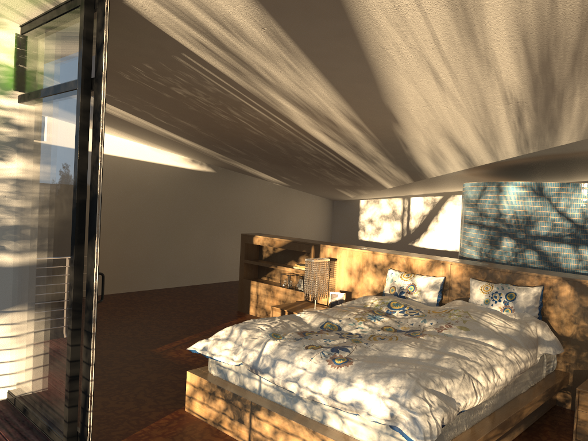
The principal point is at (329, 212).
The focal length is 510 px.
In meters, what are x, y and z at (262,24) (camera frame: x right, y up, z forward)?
(-0.36, 1.02, 2.75)

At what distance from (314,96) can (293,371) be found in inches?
80.3

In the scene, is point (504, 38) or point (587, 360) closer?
point (504, 38)

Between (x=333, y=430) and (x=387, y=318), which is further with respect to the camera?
(x=387, y=318)

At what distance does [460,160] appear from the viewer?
5.16 m

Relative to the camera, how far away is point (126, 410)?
335 cm

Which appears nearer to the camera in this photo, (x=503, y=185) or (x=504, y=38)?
(x=504, y=38)

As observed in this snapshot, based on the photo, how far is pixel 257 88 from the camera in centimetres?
387

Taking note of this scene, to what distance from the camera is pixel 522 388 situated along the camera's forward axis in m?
3.30

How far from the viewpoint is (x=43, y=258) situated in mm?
3027

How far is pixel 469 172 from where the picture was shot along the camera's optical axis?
5.84m

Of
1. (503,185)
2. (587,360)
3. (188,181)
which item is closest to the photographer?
(587,360)

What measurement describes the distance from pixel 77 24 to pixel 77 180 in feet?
2.79

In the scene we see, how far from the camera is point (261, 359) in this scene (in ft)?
9.75

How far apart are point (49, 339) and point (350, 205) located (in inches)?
293

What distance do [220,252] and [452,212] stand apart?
12.9 feet

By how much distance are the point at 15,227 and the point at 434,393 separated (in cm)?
284

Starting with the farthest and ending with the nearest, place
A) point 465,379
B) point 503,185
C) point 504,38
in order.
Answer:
point 503,185 > point 465,379 > point 504,38

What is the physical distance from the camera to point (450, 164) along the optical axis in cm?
541

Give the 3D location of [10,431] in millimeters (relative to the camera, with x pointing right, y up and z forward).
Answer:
(-1864, -1275, 2960)

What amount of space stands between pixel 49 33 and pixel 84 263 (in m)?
1.40

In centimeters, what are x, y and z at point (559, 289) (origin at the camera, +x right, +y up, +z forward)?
(173, -58, 383)

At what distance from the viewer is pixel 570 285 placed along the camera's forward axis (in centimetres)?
378
